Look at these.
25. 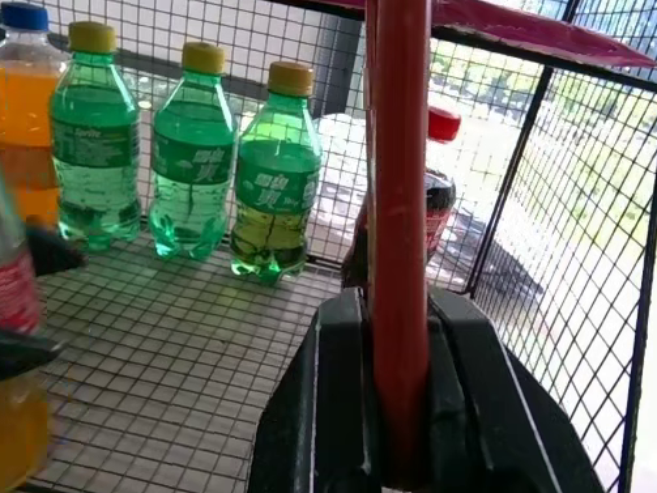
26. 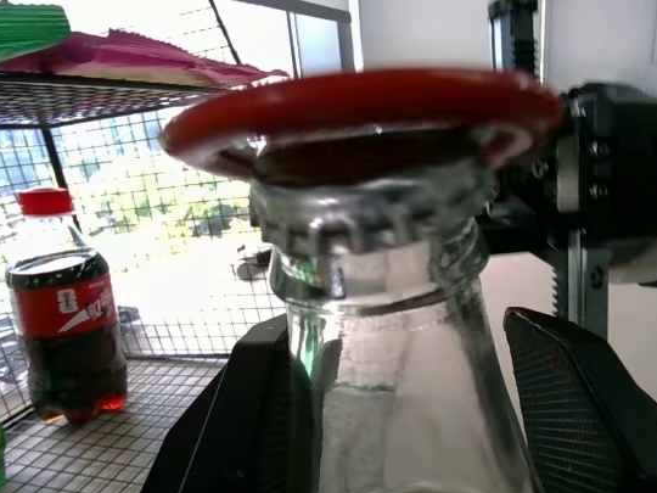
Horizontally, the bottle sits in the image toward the left.
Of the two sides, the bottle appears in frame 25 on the left.
